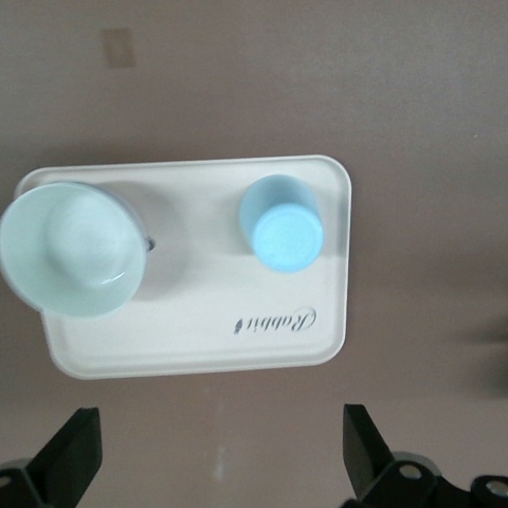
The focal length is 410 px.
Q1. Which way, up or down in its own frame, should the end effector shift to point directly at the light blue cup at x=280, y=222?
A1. Up.

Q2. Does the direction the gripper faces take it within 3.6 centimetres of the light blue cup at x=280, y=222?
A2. No.

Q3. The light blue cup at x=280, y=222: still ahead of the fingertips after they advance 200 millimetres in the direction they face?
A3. No.

